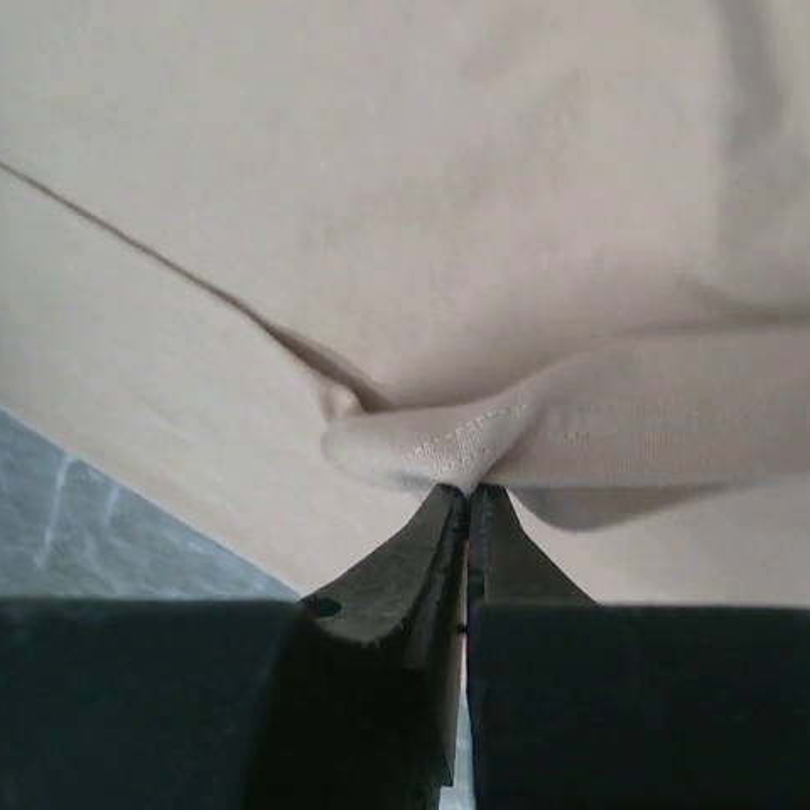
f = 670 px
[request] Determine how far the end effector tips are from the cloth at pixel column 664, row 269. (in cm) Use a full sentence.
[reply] The gap between the jaw tips and the cloth is about 7.3 centimetres.
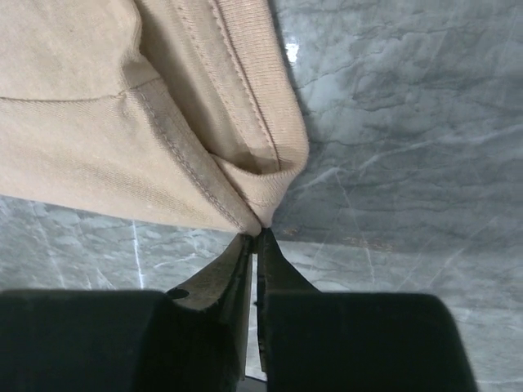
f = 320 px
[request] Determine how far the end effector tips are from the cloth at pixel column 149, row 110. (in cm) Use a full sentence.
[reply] The gap between the jaw tips and the cloth is about 7.1 centimetres.
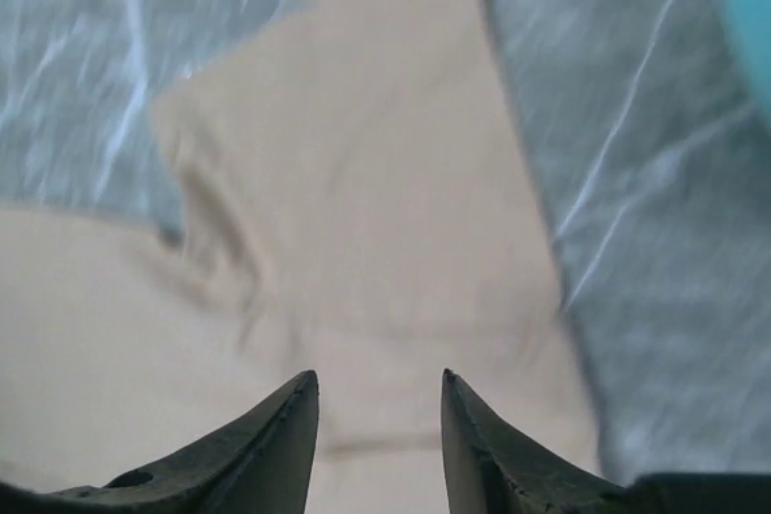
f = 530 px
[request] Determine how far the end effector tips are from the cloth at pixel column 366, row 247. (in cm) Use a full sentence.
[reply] The gap between the jaw tips and the cloth is about 14.0 centimetres.
